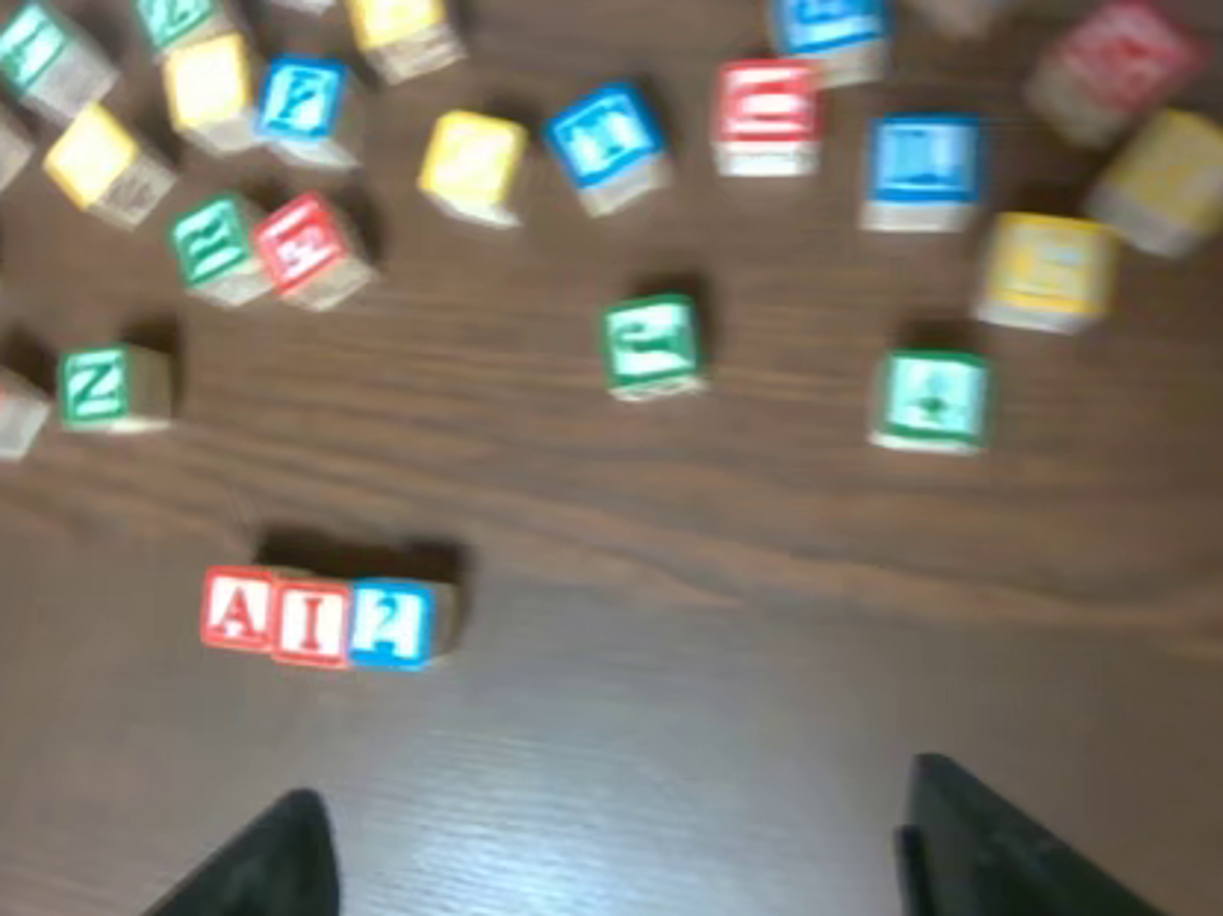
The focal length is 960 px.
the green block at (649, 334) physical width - 3 cm
